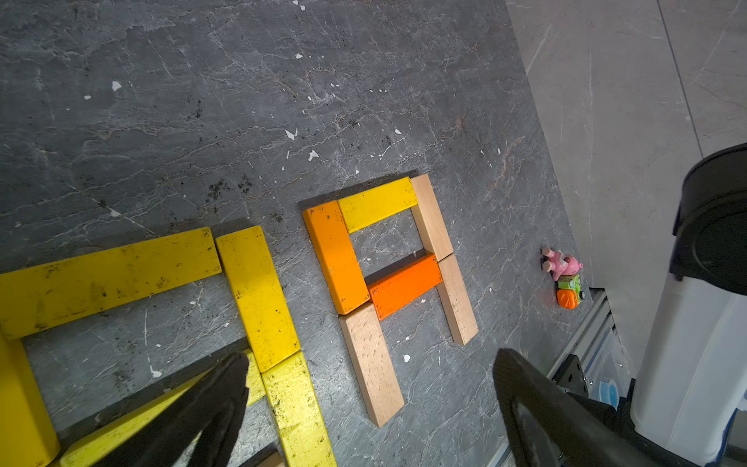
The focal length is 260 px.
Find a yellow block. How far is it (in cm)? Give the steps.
Location: (296, 399)
Edges: (275, 421), (319, 408)
Span in pixels = sqrt((319 - 275)**2 + (421 - 408)**2) = 46 px
Physical span ~ 3.0 cm
Depth = focal length * physical span / span in pixels = 260 * 3.0 / 46 = 17.0 cm
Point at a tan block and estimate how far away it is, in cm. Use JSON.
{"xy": [372, 363], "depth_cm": 22.0}
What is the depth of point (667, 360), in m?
0.24
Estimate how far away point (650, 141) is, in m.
0.46
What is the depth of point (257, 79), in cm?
21.9
